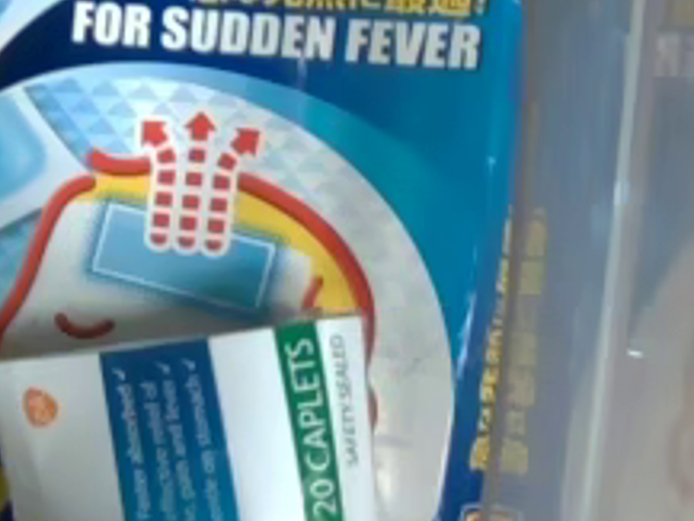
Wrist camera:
Query: How far does pixel (x=267, y=311) lie from the point of view of this shot?
Result: I'd estimate 5.9 inches.
Query: Which sits closer to the camera, pixel (x=602, y=1) or pixel (x=116, y=302), in this frame?
Result: It's pixel (x=116, y=302).
Query: Depth to pixel (x=183, y=509), please.
Result: The depth is 5.0 inches.
Query: Nearer to camera: pixel (x=65, y=375), or pixel (x=337, y=27)?
Result: Pixel (x=65, y=375) sits closer.
Query: Give the depth of pixel (x=337, y=487) relative to the camera.
Result: Around 5.3 inches.
Query: Estimate how far pixel (x=337, y=27) lies from pixel (x=602, y=1) in the physical scene.
Result: Around 2.6 inches, point to point.
Query: For the log: distance between pixel (x=65, y=375) and pixel (x=183, y=509)?
Result: Close to 0.9 inches.
